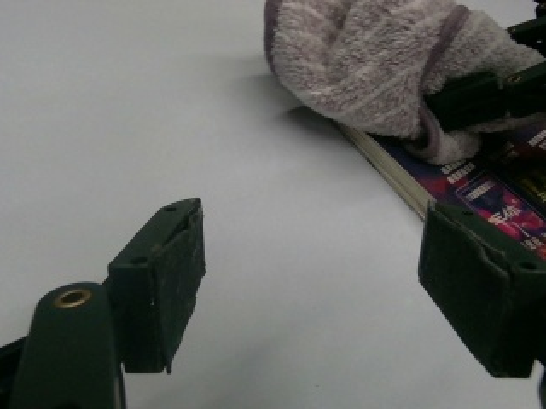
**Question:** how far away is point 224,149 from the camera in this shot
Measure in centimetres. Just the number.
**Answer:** 20.2

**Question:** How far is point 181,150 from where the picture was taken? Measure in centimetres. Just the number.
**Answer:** 19.4

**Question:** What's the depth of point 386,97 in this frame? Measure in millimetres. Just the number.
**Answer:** 192

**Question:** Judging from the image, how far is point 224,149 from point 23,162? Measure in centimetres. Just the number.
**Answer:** 9.5

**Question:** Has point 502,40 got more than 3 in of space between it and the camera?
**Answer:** Yes

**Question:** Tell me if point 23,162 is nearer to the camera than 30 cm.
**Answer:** Yes

